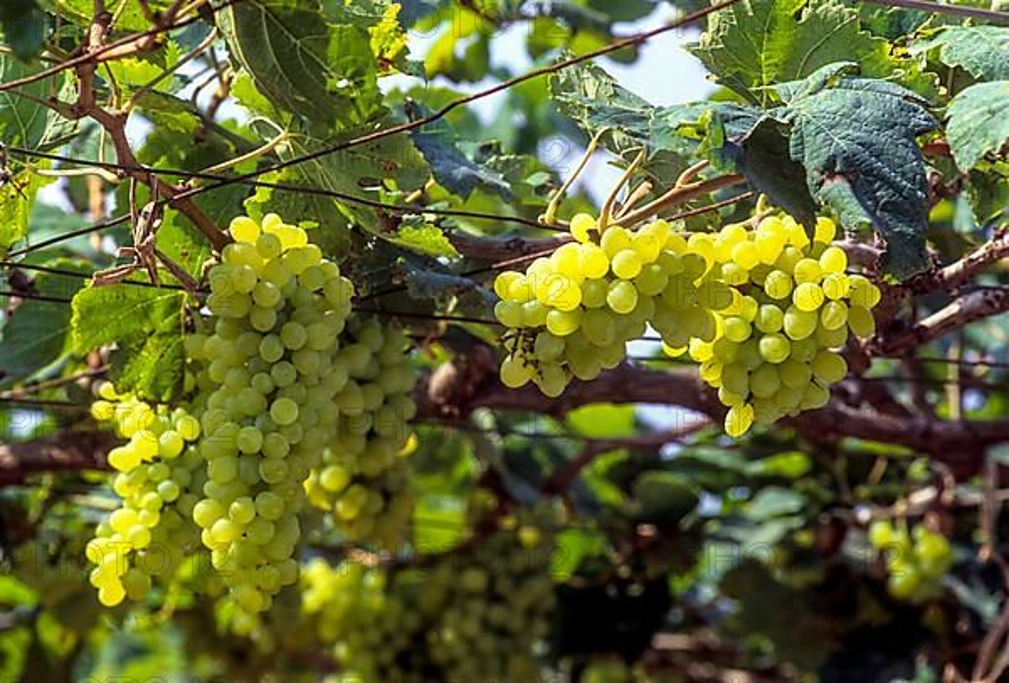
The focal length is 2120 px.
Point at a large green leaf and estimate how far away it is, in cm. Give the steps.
Pixel: (865, 155)
Edges: (819, 69), (924, 266)
Span in the image = sqrt((924 - 819)^2 + (266 - 69)^2) = 223 px
Physical span ≈ 14.1 cm
Depth = focal length * physical span / span in the image = 2120 * 14.1 / 223 = 134.0 cm
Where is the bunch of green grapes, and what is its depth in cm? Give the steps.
Pixel: (264, 402)
Edges: (244, 631), (281, 221)
Span in the image = sqrt((281 - 244)^2 + (631 - 221)^2) = 412 px
Physical span ≈ 27.8 cm
Depth = focal length * physical span / span in the image = 2120 * 27.8 / 412 = 143.0 cm
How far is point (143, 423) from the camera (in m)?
1.562
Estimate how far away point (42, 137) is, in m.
1.557
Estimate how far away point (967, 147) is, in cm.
132.2
